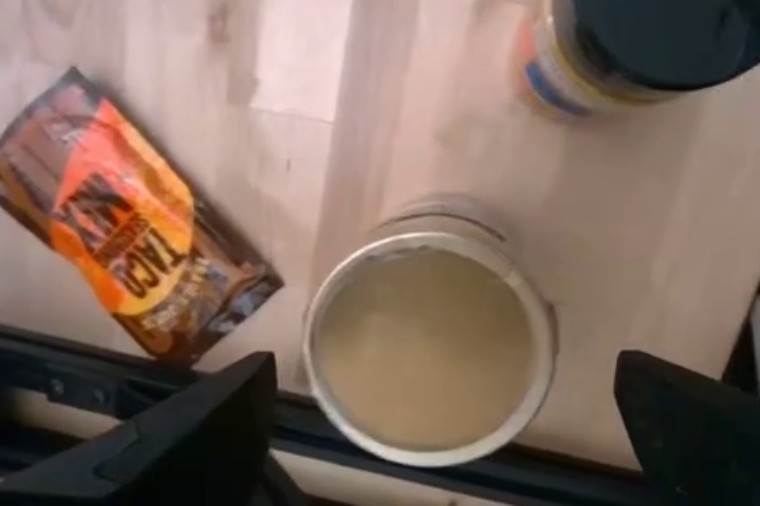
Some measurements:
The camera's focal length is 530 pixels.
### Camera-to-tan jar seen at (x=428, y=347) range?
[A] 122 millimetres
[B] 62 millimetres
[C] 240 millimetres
A

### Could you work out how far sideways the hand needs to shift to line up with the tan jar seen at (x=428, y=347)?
left 2 millimetres

